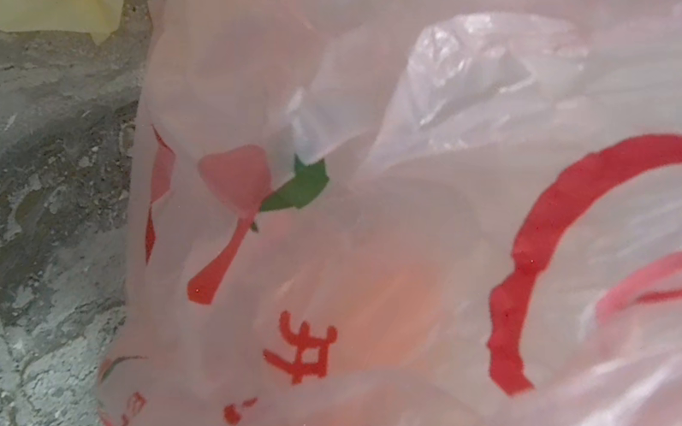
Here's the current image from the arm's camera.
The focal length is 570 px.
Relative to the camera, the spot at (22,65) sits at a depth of 0.259 metres.
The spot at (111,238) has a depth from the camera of 0.253 metres.
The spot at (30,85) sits 0.258 metres from the camera.
